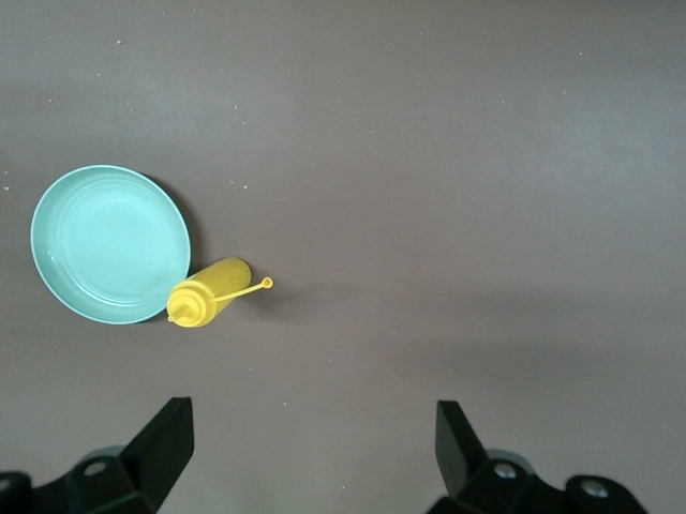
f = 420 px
Measured at the fingertips, my distance to the yellow squeeze bottle at 200,297 is 0.259m.
